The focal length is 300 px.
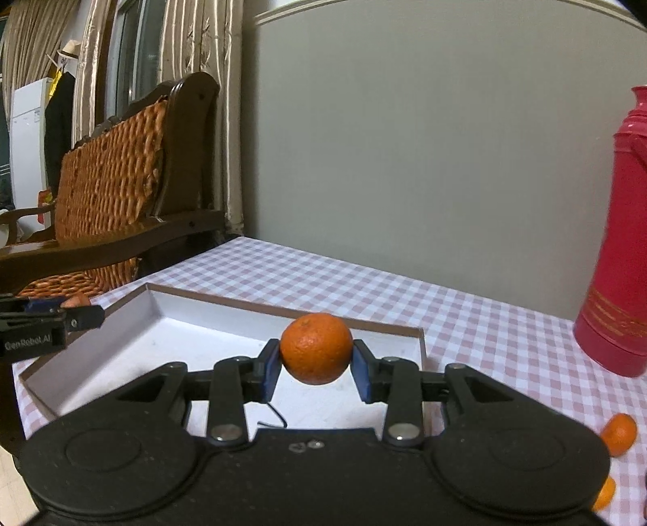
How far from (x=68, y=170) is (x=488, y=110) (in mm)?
1851

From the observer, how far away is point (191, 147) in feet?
1.95

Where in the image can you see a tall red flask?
(618,242)

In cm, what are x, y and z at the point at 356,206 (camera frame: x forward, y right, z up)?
(55.9, 7.5, 12.6)

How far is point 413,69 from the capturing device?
0.41 metres

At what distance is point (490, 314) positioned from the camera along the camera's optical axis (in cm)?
37.4

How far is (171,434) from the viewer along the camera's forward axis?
5.1cm

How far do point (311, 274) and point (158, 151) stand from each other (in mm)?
439

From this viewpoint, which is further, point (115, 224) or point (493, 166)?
point (115, 224)

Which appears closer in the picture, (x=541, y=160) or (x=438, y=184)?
(x=541, y=160)

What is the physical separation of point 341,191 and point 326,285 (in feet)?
0.69

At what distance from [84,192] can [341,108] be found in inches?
41.61

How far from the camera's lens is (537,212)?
1.213 ft

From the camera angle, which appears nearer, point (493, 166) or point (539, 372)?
point (539, 372)

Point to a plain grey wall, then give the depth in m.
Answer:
(424, 141), 0.444 m

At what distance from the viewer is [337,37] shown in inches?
17.87

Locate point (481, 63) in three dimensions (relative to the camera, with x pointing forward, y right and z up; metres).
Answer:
(0.338, 0.263, 0.333)

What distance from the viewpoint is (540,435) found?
1.77 inches

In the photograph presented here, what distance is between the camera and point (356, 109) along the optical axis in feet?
1.61

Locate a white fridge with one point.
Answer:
(28,141)
